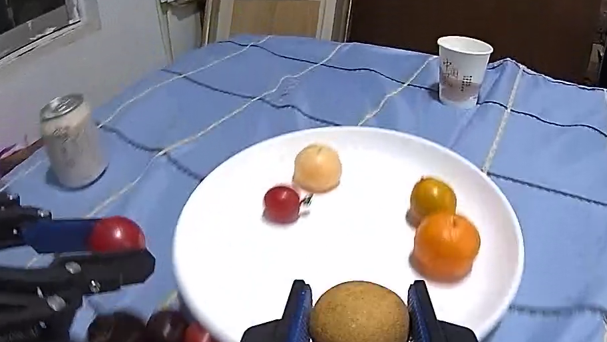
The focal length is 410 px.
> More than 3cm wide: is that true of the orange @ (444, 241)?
Yep.
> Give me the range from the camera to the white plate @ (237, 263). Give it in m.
Roughly 0.294m from the viewpoint.
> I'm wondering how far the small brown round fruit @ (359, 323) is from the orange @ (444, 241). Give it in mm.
177mm
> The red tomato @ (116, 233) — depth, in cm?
17.2cm, roughly.
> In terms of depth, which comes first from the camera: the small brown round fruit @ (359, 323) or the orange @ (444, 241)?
Pretty sure it's the small brown round fruit.
